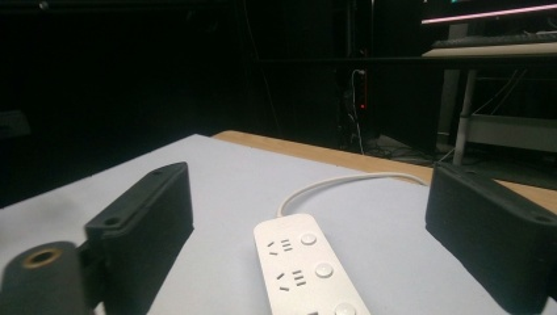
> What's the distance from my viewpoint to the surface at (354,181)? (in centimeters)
about 43.5 cm
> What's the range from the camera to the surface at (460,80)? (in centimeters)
about 174.8 cm
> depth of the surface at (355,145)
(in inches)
about 84.4 in
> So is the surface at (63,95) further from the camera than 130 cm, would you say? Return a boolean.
false
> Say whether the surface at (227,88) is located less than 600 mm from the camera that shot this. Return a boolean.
false
